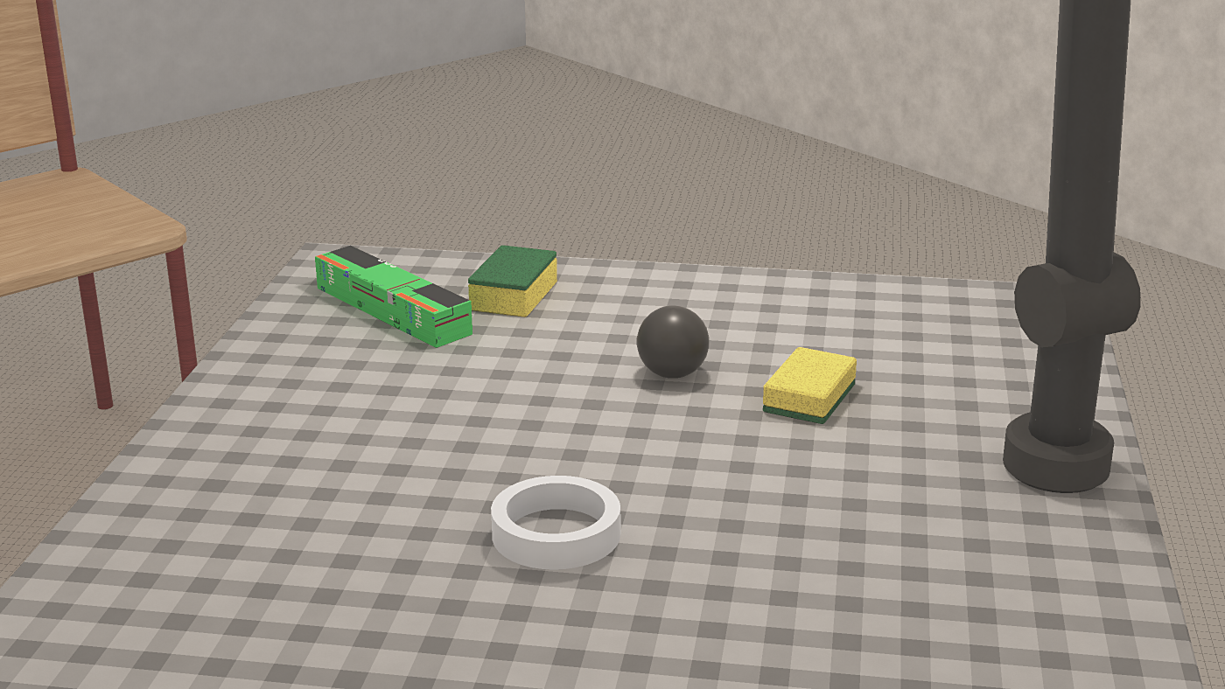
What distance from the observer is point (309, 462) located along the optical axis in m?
1.387

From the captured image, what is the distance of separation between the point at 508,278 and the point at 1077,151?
61.6 centimetres

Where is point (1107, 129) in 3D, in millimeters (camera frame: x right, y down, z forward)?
(368, -160, 1233)

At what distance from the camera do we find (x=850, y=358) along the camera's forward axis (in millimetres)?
1500

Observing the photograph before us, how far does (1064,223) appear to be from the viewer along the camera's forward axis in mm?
1265

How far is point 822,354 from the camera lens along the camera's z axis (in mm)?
1509

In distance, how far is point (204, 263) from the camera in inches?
144.87

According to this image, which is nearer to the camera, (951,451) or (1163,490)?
(951,451)

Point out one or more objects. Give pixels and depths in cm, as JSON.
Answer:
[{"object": "box", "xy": [395, 295], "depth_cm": 161.4}]

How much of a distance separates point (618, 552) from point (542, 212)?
9.026 ft

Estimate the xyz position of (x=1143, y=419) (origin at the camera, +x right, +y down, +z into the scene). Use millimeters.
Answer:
(957, 135, 2988)

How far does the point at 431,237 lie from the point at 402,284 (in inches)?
86.55

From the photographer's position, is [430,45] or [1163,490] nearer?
[1163,490]

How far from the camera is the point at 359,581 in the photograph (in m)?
1.224

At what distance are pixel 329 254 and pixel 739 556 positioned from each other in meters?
0.652

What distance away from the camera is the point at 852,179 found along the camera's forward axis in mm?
4160

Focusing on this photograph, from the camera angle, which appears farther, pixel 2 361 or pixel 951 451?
pixel 2 361

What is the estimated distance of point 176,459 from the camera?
139.3cm
